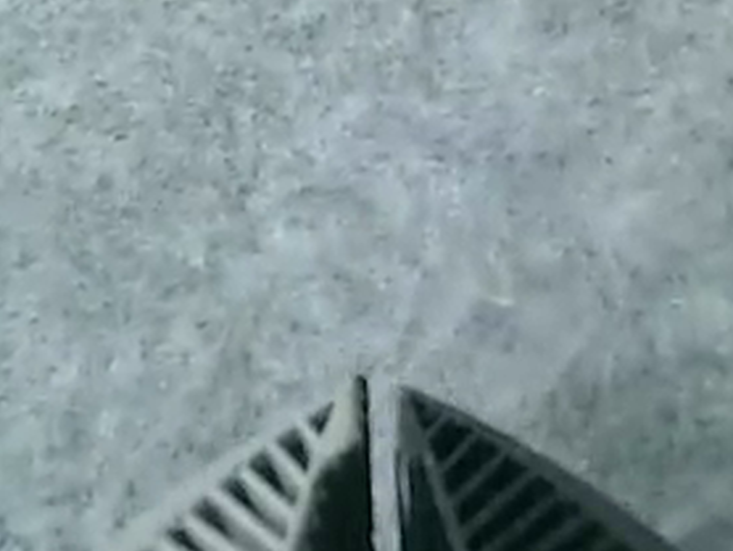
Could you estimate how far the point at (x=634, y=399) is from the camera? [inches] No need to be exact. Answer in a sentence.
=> The point at (x=634, y=399) has a depth from the camera of 7 inches.
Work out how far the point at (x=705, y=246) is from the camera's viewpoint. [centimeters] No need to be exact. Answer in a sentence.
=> The distance from the camera to the point at (x=705, y=246) is 19 centimeters.
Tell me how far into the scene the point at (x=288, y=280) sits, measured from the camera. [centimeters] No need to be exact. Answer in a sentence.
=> In this image, the depth of the point at (x=288, y=280) is roughly 20 centimeters.
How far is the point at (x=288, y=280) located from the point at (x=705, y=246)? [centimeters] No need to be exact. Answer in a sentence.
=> distance from the point at (x=288, y=280) to the point at (x=705, y=246) is roughly 7 centimeters
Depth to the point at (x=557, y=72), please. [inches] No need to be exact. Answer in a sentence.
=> The point at (x=557, y=72) appears at a camera distance of 8 inches.
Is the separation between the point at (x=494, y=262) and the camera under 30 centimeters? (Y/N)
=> Y
